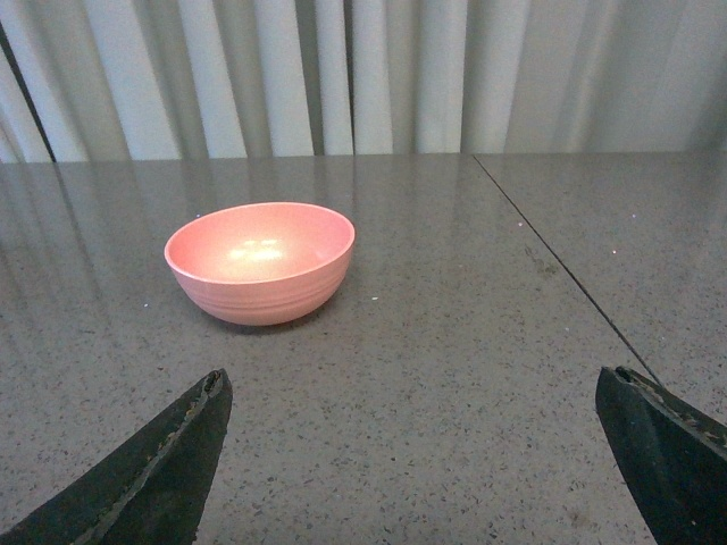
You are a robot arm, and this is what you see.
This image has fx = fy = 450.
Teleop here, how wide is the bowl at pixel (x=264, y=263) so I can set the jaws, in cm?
The estimated width of the bowl at pixel (x=264, y=263) is 11.5 cm.
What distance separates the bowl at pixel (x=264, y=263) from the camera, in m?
Looking through the camera, the bowl at pixel (x=264, y=263) is about 0.393 m away.
